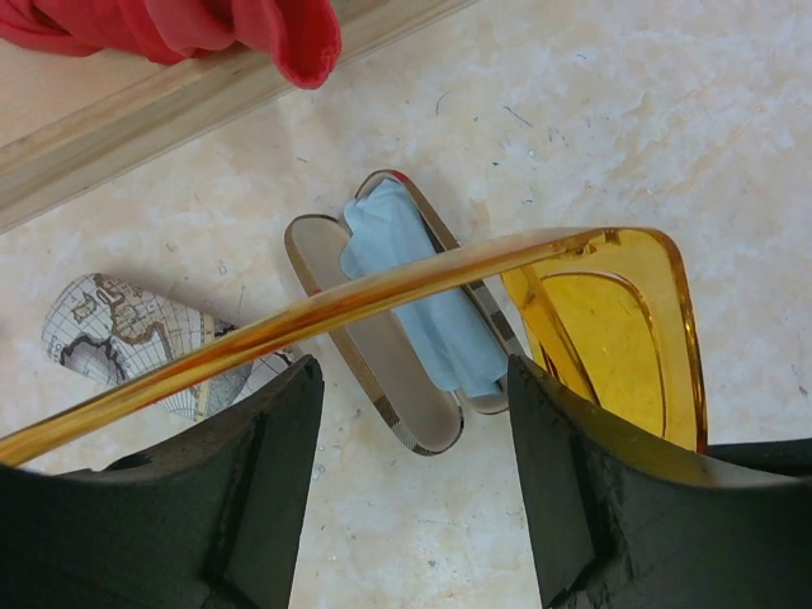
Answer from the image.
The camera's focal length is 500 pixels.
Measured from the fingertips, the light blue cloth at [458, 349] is 139 mm away.
